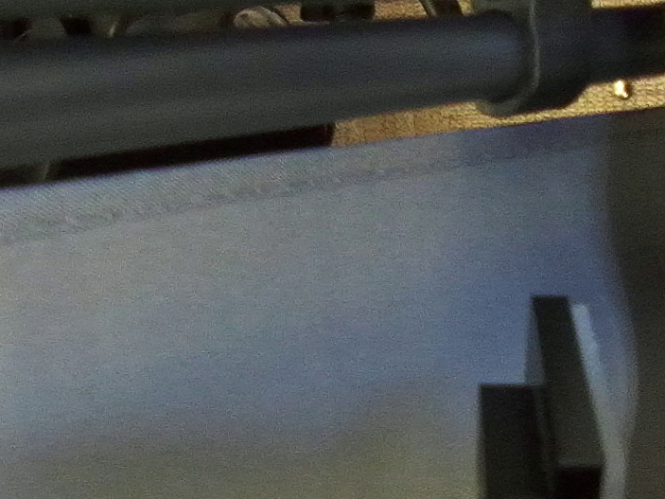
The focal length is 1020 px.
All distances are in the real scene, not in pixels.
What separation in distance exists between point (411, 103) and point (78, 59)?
2.78 inches

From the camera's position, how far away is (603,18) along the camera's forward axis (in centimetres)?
24.1

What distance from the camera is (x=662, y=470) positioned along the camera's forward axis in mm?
259

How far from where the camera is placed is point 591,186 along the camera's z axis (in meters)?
0.258

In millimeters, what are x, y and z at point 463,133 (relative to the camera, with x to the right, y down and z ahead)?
(30, -26, 233)

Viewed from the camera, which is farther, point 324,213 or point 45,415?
point 324,213

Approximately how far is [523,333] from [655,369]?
0.052m

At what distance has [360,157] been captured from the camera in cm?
21.6

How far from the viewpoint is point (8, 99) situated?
0.164 meters

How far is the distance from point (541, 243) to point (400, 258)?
4.4 cm

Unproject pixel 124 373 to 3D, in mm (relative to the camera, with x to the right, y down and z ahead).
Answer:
(-37, 22, 186)

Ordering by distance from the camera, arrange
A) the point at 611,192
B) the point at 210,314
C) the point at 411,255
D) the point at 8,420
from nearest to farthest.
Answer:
the point at 8,420, the point at 210,314, the point at 411,255, the point at 611,192

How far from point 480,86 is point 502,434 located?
11.6cm

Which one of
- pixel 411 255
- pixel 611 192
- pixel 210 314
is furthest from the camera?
pixel 611 192

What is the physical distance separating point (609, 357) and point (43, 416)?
144 mm

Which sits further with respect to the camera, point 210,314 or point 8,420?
point 210,314

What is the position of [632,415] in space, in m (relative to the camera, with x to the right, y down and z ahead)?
(0.080, 0.044, 0.264)

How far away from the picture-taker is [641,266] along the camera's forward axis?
26.9 centimetres

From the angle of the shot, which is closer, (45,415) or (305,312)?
(45,415)

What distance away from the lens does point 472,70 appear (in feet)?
0.716

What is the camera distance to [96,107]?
0.173 meters

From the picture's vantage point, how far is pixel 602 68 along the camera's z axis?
9.66 inches

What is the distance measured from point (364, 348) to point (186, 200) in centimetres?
5.1
